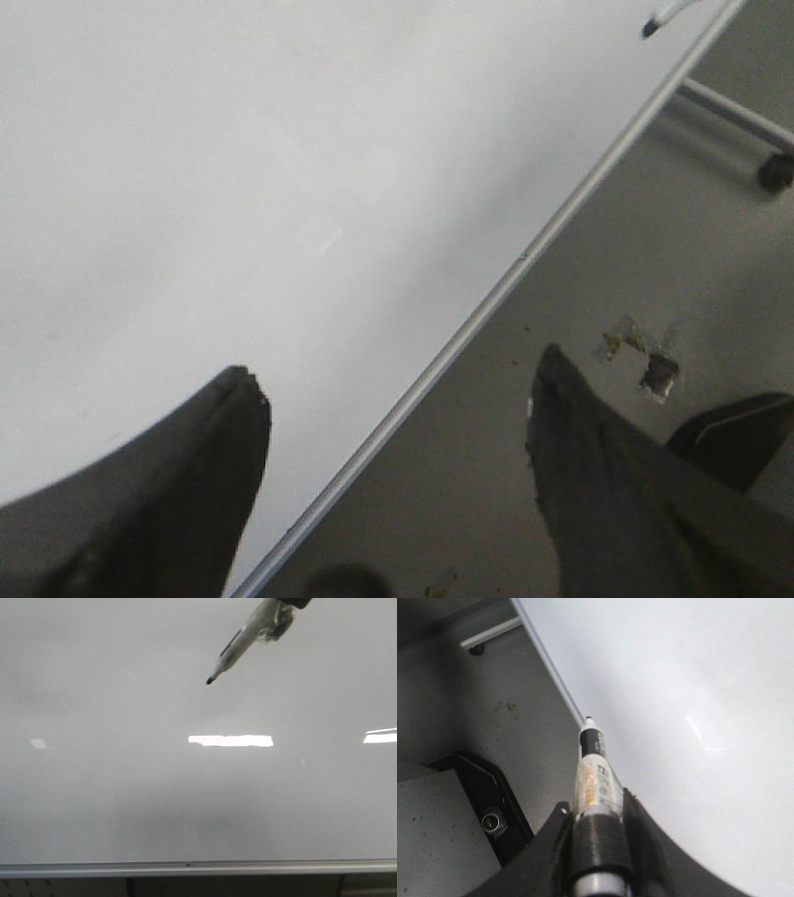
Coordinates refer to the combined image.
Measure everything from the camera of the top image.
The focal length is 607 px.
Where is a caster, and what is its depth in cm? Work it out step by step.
Pixel: (776, 169)
Opposite edges: (774, 154), (774, 195)
Size in the image = 195 - 154 = 41 px
Physical size: about 8.1 cm
Distance = focal length * physical size / size in the image = 607 * 8.1 / 41 = 119.9 cm
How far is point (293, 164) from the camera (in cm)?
34.2
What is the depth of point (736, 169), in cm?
116.9
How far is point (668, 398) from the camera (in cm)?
105.0
